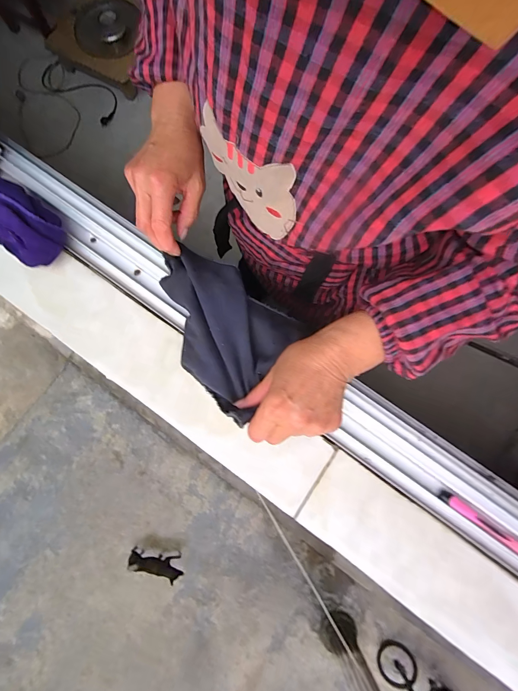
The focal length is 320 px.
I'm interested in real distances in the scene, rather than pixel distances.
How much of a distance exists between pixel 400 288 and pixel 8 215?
0.45 m

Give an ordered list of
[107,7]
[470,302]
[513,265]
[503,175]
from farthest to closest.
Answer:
[107,7]
[470,302]
[513,265]
[503,175]

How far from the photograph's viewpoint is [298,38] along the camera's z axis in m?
0.16

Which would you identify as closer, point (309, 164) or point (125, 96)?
point (309, 164)

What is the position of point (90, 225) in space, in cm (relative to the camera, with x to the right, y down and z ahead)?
(-22.9, -16.3, 40.8)

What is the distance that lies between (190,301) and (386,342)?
22.0cm

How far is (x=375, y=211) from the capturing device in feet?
0.68

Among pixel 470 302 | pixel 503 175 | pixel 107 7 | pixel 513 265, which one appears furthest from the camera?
pixel 107 7

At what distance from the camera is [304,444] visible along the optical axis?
1.277 ft

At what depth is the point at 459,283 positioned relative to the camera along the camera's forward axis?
0.933 ft

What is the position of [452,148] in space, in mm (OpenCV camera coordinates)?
(101, -104, 168)

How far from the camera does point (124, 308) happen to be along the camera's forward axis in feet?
1.29

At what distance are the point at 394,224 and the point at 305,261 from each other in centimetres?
24.3

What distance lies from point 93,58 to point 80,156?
1.637 ft

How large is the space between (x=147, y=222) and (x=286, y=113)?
0.674 ft

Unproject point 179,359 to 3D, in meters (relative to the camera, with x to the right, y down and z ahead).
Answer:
(-0.099, 0.016, 0.390)

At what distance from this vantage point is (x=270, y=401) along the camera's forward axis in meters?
0.31

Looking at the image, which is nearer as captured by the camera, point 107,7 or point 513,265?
point 513,265

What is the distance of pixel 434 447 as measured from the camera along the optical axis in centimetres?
39.3

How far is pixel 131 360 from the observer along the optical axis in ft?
1.26

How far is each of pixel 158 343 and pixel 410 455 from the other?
32.8 cm

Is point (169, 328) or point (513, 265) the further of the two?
point (169, 328)

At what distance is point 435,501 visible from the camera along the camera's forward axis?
0.39 m
